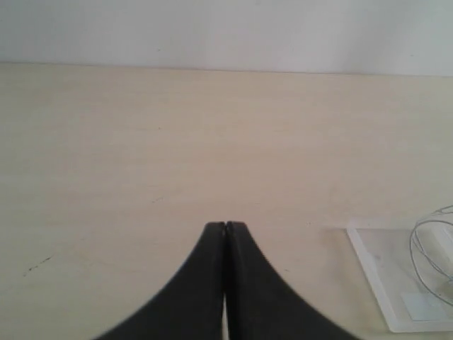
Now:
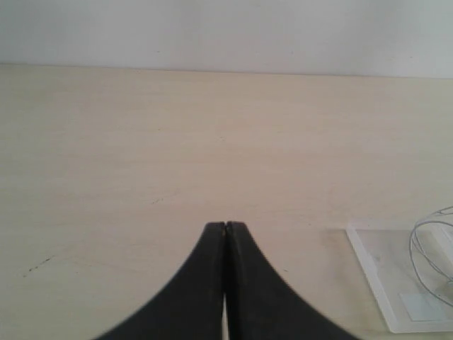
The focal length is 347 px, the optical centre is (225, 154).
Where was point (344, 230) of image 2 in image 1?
[344, 229]
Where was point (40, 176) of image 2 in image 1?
[40, 175]
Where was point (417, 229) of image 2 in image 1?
[417, 228]
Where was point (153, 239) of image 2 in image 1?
[154, 238]
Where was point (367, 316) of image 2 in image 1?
[367, 316]
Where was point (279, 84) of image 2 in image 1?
[279, 83]
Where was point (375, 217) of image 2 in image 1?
[375, 216]
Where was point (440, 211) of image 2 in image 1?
[441, 210]
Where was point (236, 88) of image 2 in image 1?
[236, 87]
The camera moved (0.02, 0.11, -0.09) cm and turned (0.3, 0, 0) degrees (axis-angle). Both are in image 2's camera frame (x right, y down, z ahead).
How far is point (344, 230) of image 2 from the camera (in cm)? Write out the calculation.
Match in image 1: (344, 229)
Lens distortion: small
Corrected for the turn = (344, 229) rotated by (-0.3, 0, 0) degrees = (344, 231)
Shift in y = 231 - 230 = 1 px, too small to triangulate
Depth by eye ≈ 36.7 cm
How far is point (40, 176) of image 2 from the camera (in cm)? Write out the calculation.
Match in image 1: (40, 175)
Lens distortion: small
Corrected for the turn = (40, 175) rotated by (-0.3, 0, 0) degrees = (40, 177)
Shift in y = 177 - 176 = 1 px, too small to triangulate
Depth by eye ≈ 39.7 cm
